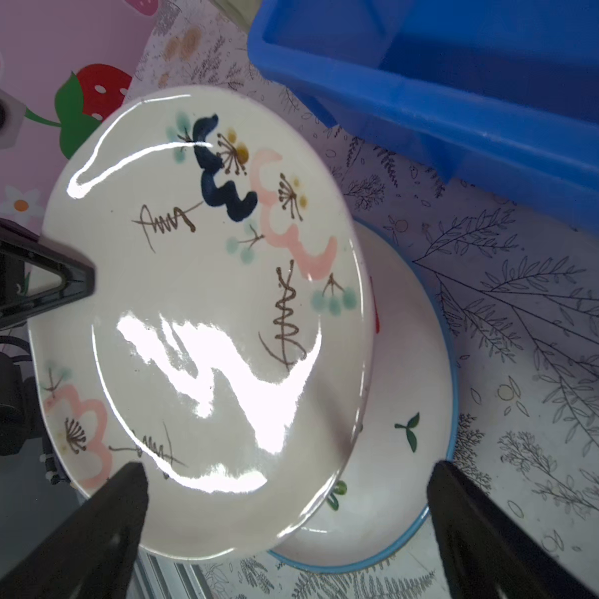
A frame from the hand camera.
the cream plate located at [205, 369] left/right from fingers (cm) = 3.9 left
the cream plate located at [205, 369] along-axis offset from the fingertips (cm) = 7.3
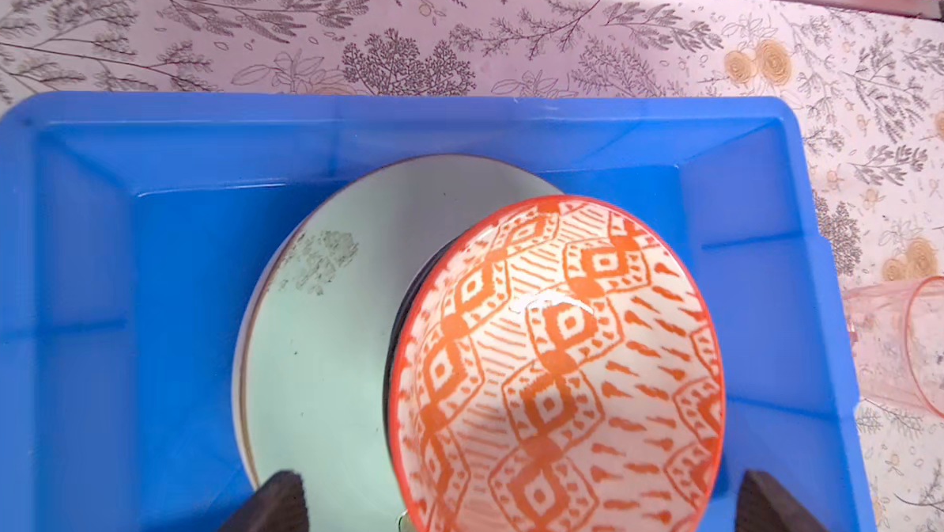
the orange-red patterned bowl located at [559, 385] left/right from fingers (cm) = 1.6 right
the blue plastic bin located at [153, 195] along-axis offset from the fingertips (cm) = 17.9
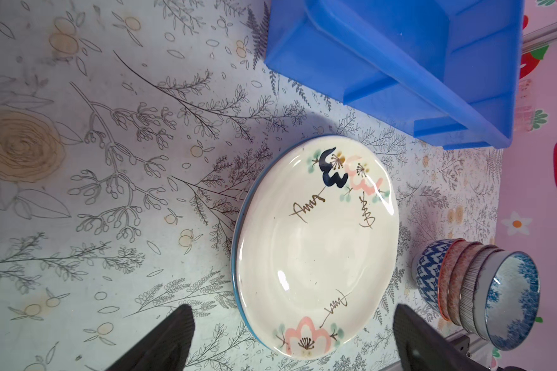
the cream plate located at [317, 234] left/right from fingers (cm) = 2.6 right
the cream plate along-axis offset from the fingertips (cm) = 11.9
